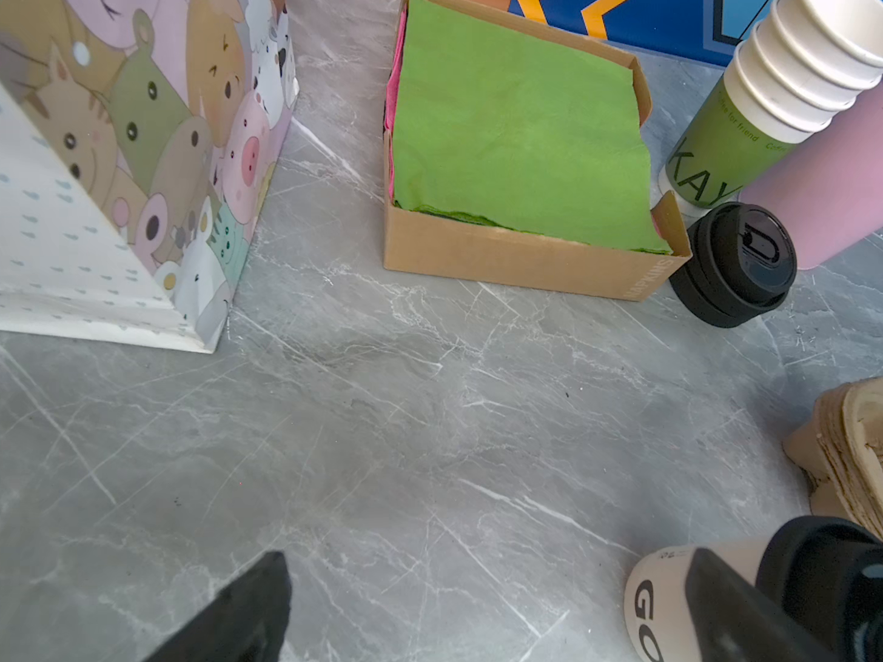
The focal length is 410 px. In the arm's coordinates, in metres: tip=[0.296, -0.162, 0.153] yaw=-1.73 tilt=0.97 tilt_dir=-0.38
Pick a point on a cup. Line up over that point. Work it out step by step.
Cup: pixel (654, 608)
Spot straight below the gripper: (412, 565)
Gap right in the picture: about 0.119 m
Gap up in the picture: about -0.018 m
Picture right, in the arm's axes = (cos(yaw), sin(yaw)) = (cos(-1.73), sin(-1.73)) = (-0.159, -0.987)
Picture up, in the arm's axes = (-sin(yaw), cos(yaw)) = (0.987, -0.159)
Move = gap right * picture right + gap up * picture up = 0.119 * (-0.159, -0.987) + (-0.018) * (0.987, -0.159) = (-0.037, -0.115) m
Target = tip + move = (0.296, -0.162) + (-0.037, -0.115) = (0.259, -0.277) m
Length of the move = sqrt((-0.037)^2 + (-0.115)^2) = 0.121 m
Lined up before the move (within 0.02 m)? 0.121 >= 0.02, so no
